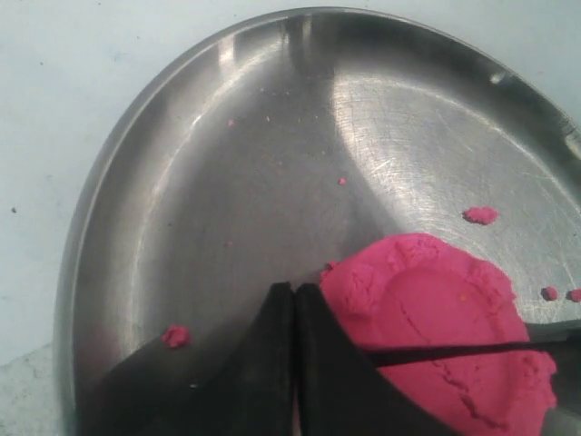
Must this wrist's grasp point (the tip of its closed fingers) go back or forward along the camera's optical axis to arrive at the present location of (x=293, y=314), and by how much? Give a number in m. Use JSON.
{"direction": "back", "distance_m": 0.021}

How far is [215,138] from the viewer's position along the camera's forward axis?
0.155 meters

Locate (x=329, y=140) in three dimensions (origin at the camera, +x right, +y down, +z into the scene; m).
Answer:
(0.016, -0.023, 0.177)

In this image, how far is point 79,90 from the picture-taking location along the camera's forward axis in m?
0.152

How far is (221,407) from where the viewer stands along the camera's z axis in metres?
0.065

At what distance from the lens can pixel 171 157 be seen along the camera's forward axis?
144 millimetres

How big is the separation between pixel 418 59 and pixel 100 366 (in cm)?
18.4

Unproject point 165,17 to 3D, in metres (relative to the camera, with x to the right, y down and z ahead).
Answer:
(-0.049, -0.071, 0.178)

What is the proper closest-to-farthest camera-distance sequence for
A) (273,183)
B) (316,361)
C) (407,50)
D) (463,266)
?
(316,361) < (463,266) < (273,183) < (407,50)

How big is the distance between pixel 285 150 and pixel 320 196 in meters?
0.022

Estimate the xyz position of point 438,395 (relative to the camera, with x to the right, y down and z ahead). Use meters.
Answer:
(0.037, 0.049, 0.112)

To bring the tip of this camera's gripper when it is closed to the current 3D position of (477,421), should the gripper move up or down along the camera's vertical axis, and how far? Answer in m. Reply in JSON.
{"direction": "down", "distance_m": 0.023}

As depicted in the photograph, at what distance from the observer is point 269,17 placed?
0.601ft

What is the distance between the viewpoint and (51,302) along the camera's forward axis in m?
0.122

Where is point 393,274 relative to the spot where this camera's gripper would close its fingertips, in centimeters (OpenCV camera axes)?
(2.8, -1.0, 0.8)

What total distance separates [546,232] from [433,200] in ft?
0.196

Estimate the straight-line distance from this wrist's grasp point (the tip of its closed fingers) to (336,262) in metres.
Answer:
0.037

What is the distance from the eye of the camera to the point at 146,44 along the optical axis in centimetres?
16.9

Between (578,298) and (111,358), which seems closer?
(111,358)

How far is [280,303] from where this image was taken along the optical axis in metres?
0.102

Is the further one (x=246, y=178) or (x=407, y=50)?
(x=407, y=50)

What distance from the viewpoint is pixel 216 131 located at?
0.156 meters

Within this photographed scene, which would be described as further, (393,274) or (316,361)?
(393,274)

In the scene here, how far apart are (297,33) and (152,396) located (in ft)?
0.475

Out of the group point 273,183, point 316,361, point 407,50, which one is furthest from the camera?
point 407,50

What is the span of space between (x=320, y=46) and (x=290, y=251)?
9.5 centimetres

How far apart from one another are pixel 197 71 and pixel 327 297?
0.297 feet
